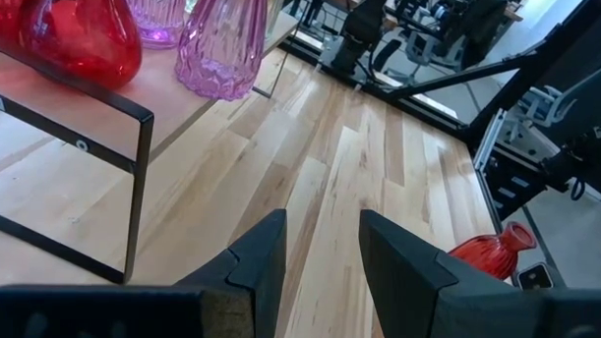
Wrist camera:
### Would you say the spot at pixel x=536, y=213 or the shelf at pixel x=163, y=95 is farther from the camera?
the spot at pixel x=536, y=213

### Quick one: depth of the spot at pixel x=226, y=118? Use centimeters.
approx. 49.4 centimeters

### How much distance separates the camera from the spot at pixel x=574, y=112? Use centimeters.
approx. 319.9 centimeters

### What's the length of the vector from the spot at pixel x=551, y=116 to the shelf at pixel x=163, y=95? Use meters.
approx. 4.016 meters

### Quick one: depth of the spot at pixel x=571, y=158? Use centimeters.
approx. 77.6 centimeters

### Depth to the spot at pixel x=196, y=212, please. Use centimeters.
approx. 35.0 centimeters

